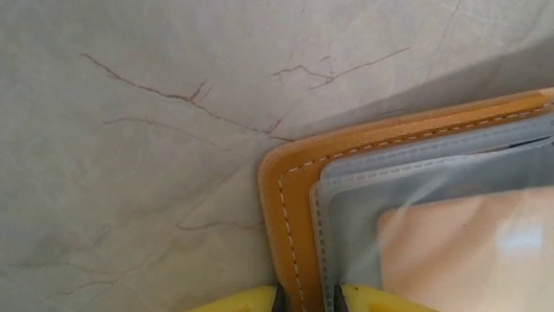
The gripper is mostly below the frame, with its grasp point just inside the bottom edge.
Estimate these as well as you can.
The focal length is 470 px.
**Question:** Quick one: gripper-relative move to the card holder near column 286, row 202, all three components? Report lengths in inches. Return JSON. Positive means right and down and forward.
**Answer:** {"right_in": -0.2, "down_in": -1.0, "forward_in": 0.1}

